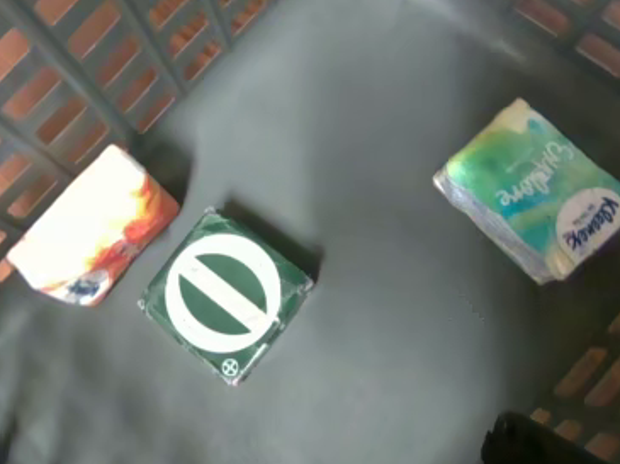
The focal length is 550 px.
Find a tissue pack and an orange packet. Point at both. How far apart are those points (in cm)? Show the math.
Tissue pack: pixel (537, 191), depth ≈ 24.3 cm
Orange packet: pixel (95, 223), depth ≈ 25.1 cm
Gap in the image plane ≈ 19.8 cm
Depth gap = 25.1 − 24.3 = 0.8 cm
Total distance = √(gap in the image plane² + depth gap²) = √(19.8² + 0.8²) = 19.8 cm
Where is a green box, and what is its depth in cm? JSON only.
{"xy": [226, 291], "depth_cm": 26.3}
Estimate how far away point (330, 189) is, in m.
0.289
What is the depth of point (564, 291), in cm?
25.7
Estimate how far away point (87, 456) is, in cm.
28.4
